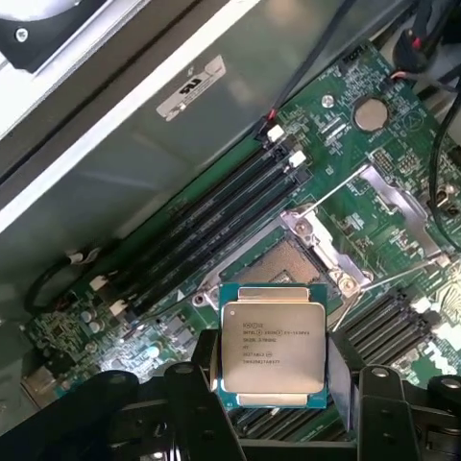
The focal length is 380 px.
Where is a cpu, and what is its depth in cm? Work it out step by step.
Location: (271, 350)
Opposite edges: (272, 284), (272, 406)
Size in pixels = 406 - 284 = 122 px
True size ≈ 4.5 cm
Distance from the camera = focal length × true size / size in pixels = 380 × 4.5 / 122 = 14.0 cm
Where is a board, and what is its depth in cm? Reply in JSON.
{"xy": [341, 133], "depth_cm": 24.4}
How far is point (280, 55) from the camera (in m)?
0.175
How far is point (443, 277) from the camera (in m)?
0.241
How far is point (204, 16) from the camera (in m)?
0.097
